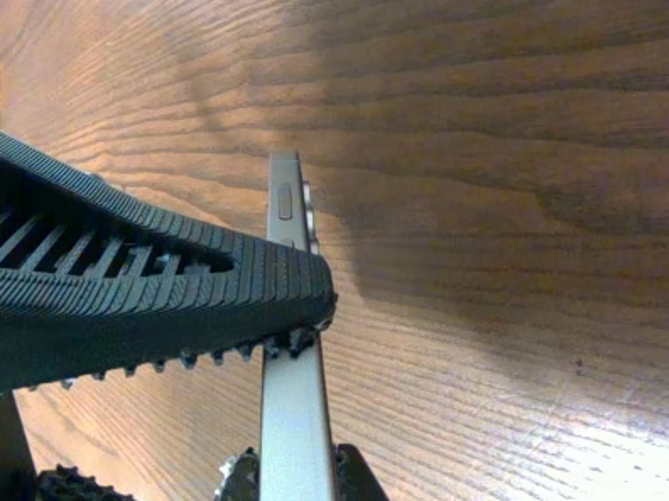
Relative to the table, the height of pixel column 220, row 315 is 11.2 centimeters.
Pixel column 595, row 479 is 0.0 centimeters above the table.
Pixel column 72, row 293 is 13.1 centimeters above the table.
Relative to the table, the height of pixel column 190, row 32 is 0.0 centimeters.
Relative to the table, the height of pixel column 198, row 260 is 10.9 centimeters.
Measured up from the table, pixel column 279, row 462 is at 10.8 centimeters.
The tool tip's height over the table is 9.5 centimeters.
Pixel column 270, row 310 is 10.5 centimeters above the table.
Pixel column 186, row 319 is 11.7 centimeters above the table.
